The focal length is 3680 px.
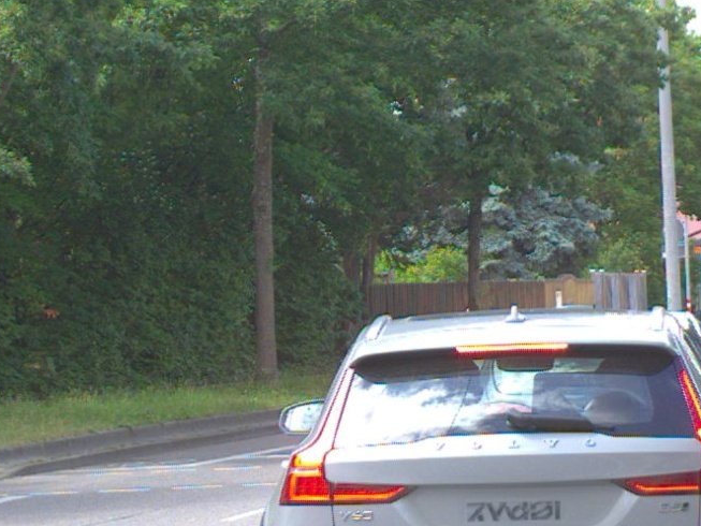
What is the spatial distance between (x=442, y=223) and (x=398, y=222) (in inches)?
247

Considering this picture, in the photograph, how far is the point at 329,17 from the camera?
177 ft

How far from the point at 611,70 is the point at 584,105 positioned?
31.0 feet

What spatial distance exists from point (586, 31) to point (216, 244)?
9.98 meters

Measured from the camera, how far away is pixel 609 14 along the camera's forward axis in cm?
6502

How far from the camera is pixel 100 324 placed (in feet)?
194

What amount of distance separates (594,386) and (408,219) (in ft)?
198

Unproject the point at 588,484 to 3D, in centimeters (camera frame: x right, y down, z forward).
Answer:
(79, 73, 1223)

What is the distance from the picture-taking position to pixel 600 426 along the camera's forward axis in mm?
13968

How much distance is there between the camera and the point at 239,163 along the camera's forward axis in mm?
63843

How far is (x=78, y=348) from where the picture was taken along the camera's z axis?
58.6 m

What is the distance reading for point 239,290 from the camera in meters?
64.1

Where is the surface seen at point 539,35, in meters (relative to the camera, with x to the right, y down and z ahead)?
(2.90, -3.46, 56.37)

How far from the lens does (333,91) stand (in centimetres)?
5468

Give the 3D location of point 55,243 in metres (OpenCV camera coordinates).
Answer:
(-4.55, -0.31, 56.80)

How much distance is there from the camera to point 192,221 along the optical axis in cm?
6227
